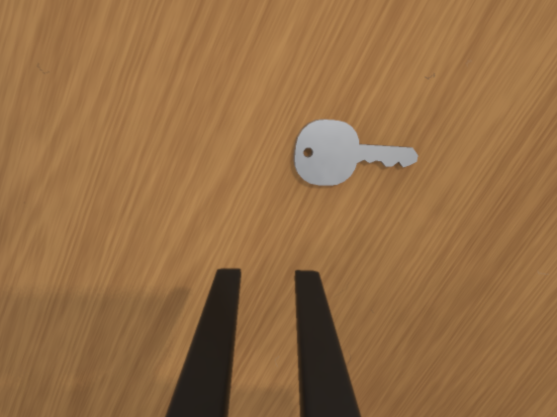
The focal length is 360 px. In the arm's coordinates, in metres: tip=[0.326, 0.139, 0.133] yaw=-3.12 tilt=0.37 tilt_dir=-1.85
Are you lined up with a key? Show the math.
Key: at (340, 152)
Going straight down, the gripper lands at: (254, 209)
Gap right in the image ≈ 0.035 m
Gap up in the image ≈ 0.025 m
Image right, in the arm's axes = (cos(yaw), sin(yaw)) = (cos(-3.12), sin(-3.12)) = (-1.000, -0.022)
Image up, in the arm's axes = (-sin(yaw), cos(yaw)) = (0.022, -1.000)
Move = gap right × image right + gap up × image up = 0.035 × (-1.000, -0.022) + 0.025 × (0.022, -1.000) = (-0.034, -0.026) m
New position = tip + move = (0.326, 0.139) + (-0.034, -0.026) = (0.292, 0.113) m
Length of the move = √((-0.034)² + (-0.026)²) = 0.043 m
Lined up (within 0.02 m)? 0.043 ≥ 0.02, so no
